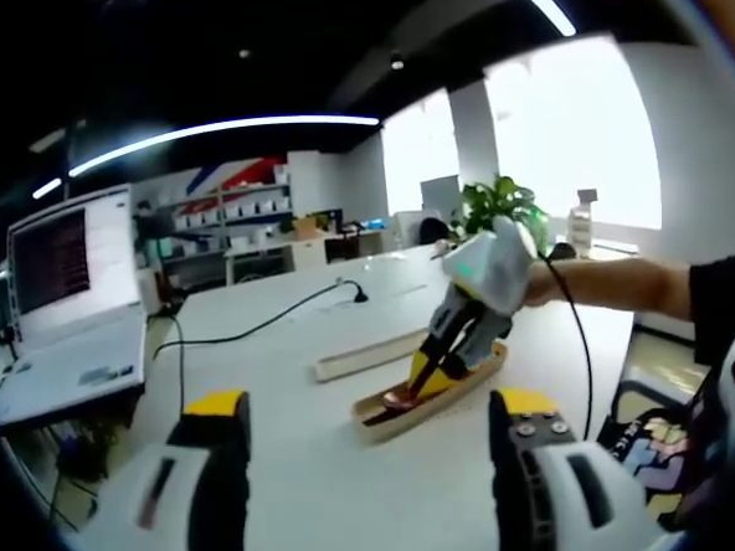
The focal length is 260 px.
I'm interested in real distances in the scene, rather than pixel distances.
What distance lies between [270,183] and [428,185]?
314.2cm

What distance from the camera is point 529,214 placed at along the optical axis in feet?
2.753

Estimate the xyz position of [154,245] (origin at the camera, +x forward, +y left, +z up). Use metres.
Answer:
(2.704, 2.970, 0.434)

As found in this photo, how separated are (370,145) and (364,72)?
6.416 ft

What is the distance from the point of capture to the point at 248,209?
4.367 m

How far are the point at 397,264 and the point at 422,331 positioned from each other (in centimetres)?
62.2

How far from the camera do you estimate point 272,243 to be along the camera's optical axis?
289.2 centimetres

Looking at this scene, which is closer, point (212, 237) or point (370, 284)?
point (370, 284)

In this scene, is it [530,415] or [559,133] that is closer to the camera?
[530,415]

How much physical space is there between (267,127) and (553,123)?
4.440 m

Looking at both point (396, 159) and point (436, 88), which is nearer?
point (436, 88)

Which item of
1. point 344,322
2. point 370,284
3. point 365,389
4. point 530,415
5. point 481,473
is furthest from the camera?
point 370,284

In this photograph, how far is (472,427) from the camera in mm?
229

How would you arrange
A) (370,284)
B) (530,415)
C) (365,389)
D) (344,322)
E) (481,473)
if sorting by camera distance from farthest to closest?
(370,284) > (344,322) > (365,389) > (481,473) > (530,415)

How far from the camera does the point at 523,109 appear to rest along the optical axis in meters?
1.874

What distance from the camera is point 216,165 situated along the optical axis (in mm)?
4102

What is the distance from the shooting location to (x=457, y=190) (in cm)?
261.1

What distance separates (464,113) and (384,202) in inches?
88.45

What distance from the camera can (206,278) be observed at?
167.29 inches

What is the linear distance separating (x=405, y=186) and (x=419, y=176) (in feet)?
1.186

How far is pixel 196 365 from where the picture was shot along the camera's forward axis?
1.283 feet

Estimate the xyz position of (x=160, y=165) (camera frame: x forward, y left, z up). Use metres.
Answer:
(3.512, 4.026, 2.147)

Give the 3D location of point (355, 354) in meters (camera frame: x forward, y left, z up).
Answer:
(0.417, 0.020, -0.130)
